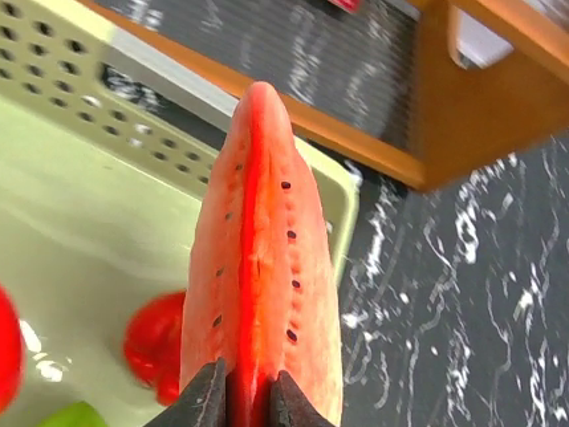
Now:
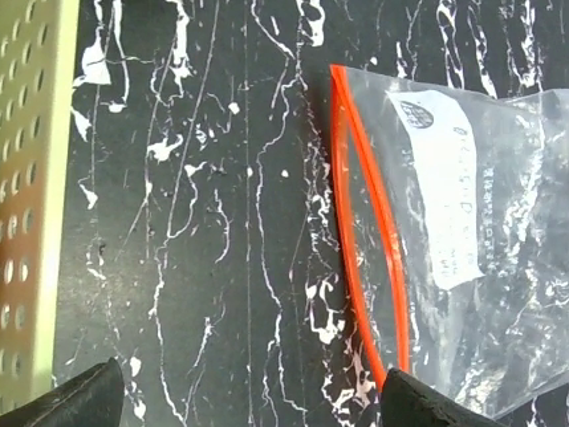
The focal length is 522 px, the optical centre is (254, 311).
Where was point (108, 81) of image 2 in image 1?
hidden
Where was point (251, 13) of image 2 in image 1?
[425, 236]
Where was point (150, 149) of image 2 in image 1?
[344, 318]
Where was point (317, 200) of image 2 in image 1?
[456, 376]
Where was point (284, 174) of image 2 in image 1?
[433, 351]
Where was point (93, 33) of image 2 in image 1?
hidden
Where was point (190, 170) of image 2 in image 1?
[368, 337]
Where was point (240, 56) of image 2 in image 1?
[413, 263]
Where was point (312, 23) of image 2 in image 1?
[467, 245]
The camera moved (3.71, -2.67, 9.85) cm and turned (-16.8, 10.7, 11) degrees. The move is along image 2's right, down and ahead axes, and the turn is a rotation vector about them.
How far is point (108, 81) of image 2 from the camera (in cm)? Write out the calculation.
Same point in image 1: hidden, so can't triangulate
Estimated depth ≈ 24.7 cm
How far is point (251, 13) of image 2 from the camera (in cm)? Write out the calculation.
Same point in image 1: (425, 236)
Lens distortion: small
Without the rotation = (425, 236) rotated by (16.8, -10.7, -11) degrees = (300, 50)
Disparity in x = 300 - 251 = 49 px
Pixels from centre = 300 - 254 = 46 px
Depth = (focal length * move right - pixels from centre * move ahead) / disparity = (522 * 3.71 - 46 * 9.85) / 49 = (1936.62 - 453.1) / 49 = 1483.52 / 49 = 30.3 cm
